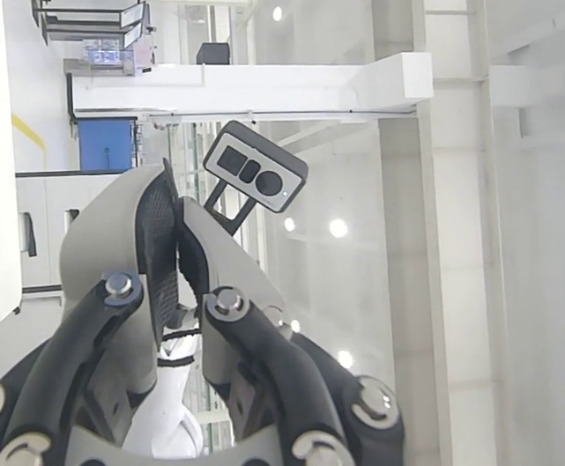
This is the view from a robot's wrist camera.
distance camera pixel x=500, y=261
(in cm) Maybe 330.5 cm.
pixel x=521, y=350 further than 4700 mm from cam No
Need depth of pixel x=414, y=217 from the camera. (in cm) I'd estimate 366.6 cm.
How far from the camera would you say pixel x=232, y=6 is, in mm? Around 4814 mm.
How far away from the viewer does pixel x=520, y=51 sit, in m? Its depth is about 3.129 m.
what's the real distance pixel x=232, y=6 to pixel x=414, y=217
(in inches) About 131.8 in apart.
